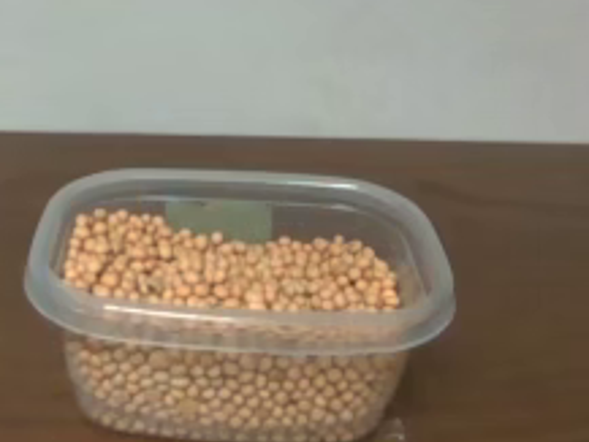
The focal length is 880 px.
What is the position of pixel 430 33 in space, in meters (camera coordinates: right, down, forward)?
(0.085, -0.122, 0.612)

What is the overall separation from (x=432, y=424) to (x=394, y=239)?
7.7cm

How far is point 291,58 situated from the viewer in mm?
606

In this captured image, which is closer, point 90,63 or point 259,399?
point 259,399

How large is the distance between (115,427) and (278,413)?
66 mm

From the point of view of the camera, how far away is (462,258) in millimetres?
499

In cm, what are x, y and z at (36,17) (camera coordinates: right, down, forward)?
(-17.0, -13.4, 56.6)

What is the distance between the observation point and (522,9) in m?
0.614

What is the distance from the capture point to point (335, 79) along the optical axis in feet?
2.025

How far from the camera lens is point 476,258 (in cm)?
49.9

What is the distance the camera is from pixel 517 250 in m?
0.509

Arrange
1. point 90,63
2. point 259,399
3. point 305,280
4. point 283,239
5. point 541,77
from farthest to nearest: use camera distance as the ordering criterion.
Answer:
point 541,77, point 90,63, point 283,239, point 305,280, point 259,399

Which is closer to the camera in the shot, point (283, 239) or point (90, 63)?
point (283, 239)

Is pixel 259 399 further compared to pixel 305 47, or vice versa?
pixel 305 47

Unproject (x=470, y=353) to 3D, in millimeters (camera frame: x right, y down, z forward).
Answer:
(77, 61, 418)

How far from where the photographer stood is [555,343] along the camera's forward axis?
0.434 meters

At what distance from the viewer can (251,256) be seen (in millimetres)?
377

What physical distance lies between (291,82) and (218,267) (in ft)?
0.898

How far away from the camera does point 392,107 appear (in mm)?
632

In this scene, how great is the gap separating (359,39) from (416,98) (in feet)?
0.196

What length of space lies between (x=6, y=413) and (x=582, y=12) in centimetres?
45.9

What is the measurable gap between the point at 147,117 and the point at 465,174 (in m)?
0.213

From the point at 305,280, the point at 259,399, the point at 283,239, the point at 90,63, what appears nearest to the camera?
the point at 259,399
